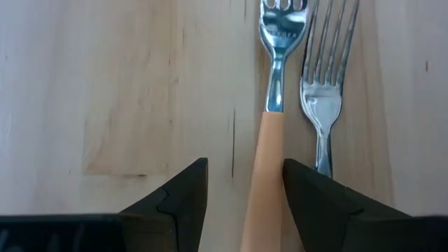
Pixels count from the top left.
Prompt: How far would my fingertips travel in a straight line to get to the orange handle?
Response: It's 3.2cm.

